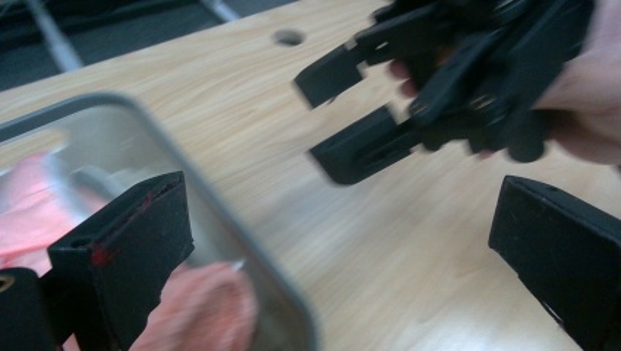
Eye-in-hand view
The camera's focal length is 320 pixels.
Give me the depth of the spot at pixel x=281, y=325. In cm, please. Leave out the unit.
23.7
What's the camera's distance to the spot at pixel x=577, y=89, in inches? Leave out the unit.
5.2
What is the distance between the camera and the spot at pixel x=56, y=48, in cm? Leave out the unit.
130.9
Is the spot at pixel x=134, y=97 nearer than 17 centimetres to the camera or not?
No
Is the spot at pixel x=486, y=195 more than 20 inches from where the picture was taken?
No
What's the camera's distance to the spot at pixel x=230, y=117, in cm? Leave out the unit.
37.7
